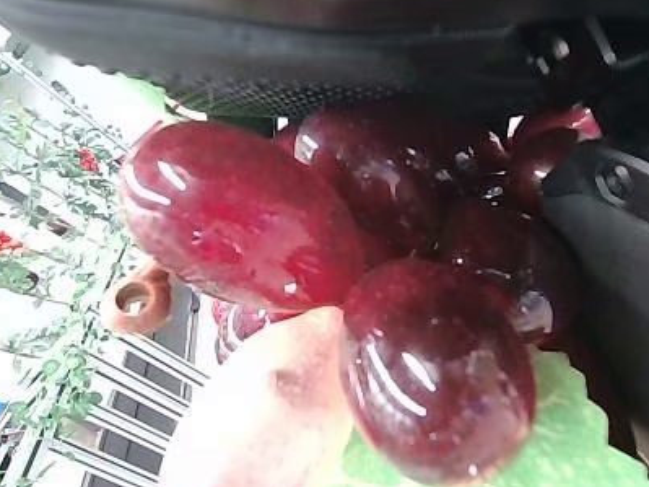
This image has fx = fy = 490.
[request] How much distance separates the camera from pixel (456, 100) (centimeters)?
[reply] Roughly 7.1 cm.
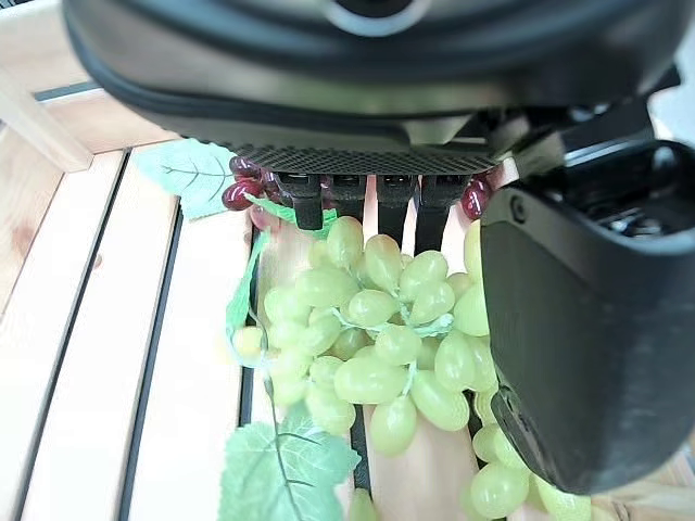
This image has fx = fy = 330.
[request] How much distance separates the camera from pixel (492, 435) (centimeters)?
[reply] Roughly 13.8 cm.
